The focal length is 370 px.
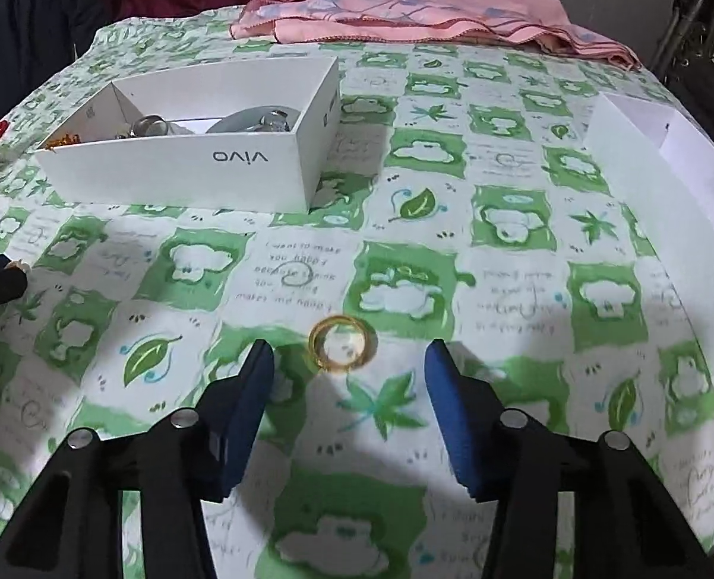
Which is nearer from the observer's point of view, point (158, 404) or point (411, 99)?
point (158, 404)

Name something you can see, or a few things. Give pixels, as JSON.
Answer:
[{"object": "gold ring", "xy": [343, 343]}]

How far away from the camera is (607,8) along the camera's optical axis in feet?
1.43

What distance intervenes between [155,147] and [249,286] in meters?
0.08

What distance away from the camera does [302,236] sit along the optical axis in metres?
0.16

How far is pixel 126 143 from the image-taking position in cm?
14.3

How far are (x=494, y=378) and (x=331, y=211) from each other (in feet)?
0.34

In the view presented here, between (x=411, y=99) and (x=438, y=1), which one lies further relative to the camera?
(x=438, y=1)

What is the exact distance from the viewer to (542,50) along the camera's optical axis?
0.32m

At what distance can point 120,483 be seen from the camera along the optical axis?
0.06 m

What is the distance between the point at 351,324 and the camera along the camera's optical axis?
135 millimetres

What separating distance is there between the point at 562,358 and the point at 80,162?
0.850ft

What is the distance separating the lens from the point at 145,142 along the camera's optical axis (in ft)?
0.47

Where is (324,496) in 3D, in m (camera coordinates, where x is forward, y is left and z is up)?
(0.101, 0.010, -0.065)

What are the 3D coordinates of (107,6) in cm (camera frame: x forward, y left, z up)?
(44.5, 52.0, 57.5)

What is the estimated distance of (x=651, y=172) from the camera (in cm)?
14.3

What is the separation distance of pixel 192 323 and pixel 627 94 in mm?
441

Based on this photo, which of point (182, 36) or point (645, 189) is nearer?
point (645, 189)
